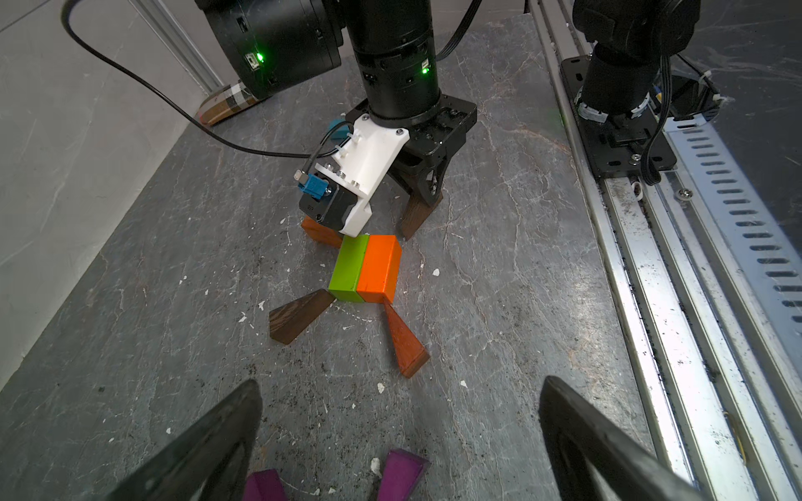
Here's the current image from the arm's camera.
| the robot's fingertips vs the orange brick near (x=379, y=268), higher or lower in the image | lower |
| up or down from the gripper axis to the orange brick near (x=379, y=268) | down |
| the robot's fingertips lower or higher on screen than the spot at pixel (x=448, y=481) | higher |
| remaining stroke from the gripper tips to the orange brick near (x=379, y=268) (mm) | 168 |
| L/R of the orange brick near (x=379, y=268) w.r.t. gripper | left |
